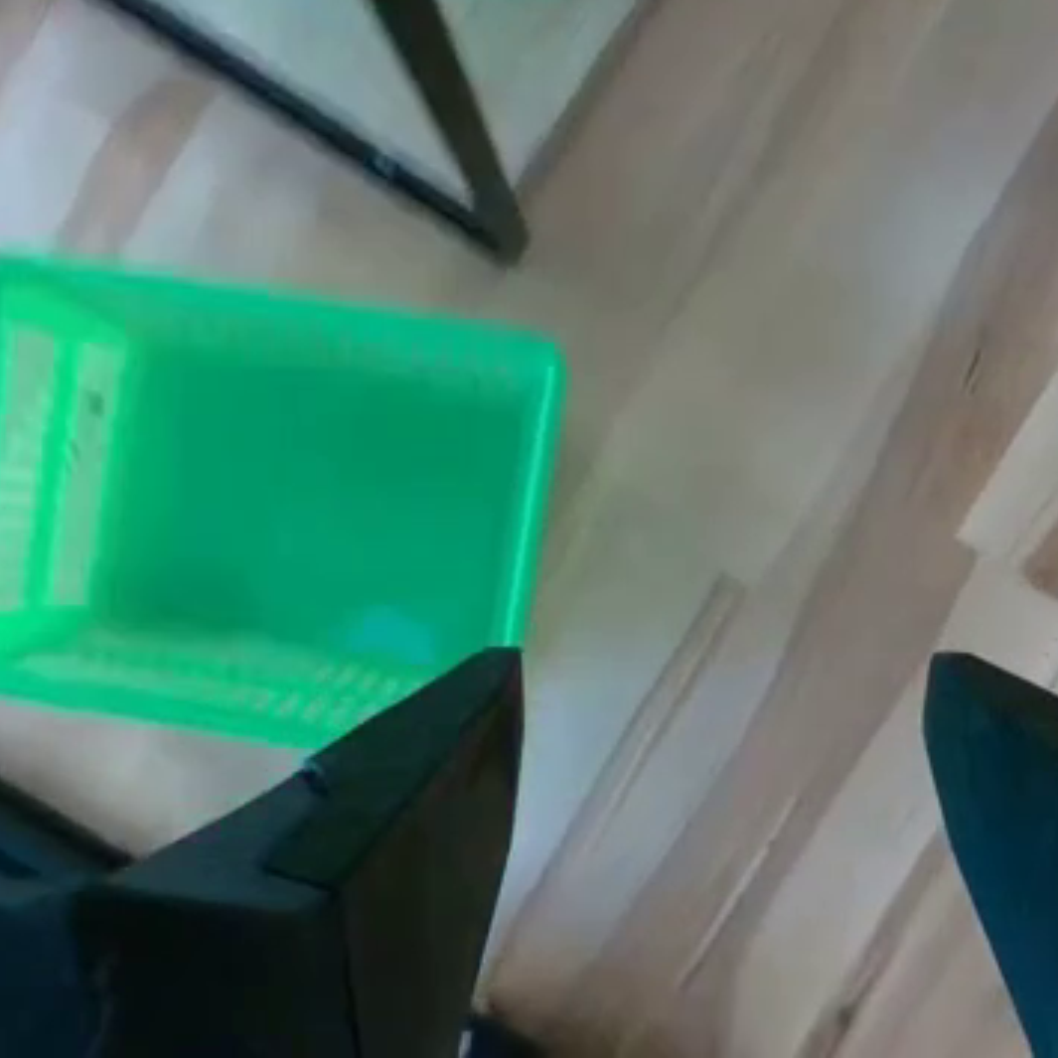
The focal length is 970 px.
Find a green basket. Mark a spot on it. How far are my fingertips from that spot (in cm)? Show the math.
Where the fingertips would meet: at (746, 699), depth: about 11.0 cm
Green basket: at (248, 478), depth: about 29.8 cm
Ahead = object depth - fingertip depth = 29.8 - 11.0 = 18.8 cm
Right of the fingertips: about -13.6 cm
Down from the fingertips: about -3.5 cm
Total distance = sqrt(ahead^2 + right^2 + down^2) = sqrt(18.8^2 + (-13.6)^2 + (-3.5)^2) = 23.5 cm
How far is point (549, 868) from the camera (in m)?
0.303
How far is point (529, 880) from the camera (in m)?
0.303
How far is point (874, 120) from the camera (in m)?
0.296
